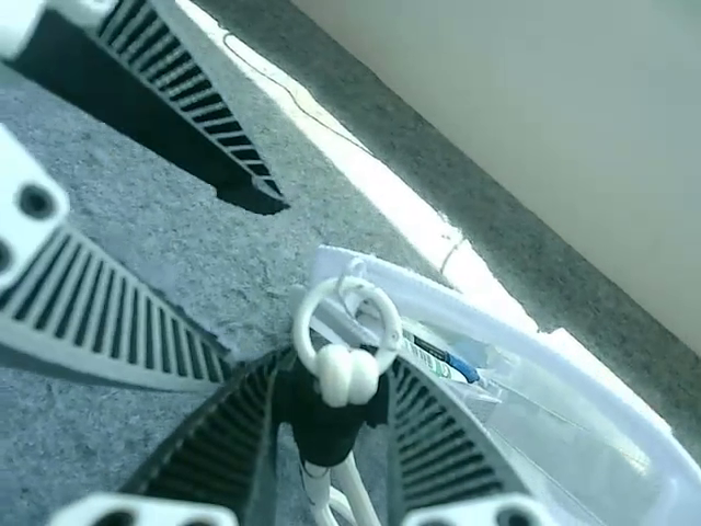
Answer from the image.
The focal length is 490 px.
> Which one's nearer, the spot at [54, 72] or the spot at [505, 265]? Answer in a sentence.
The spot at [54, 72] is closer to the camera.
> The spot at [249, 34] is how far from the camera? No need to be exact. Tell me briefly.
50 cm, roughly.
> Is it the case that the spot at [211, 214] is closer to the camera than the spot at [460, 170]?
yep
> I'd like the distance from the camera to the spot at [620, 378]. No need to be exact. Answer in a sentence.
It's 41 cm away.
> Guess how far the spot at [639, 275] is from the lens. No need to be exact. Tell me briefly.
Somewhere near 47 cm.
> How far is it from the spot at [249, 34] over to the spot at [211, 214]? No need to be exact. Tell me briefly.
About 25 cm apart.
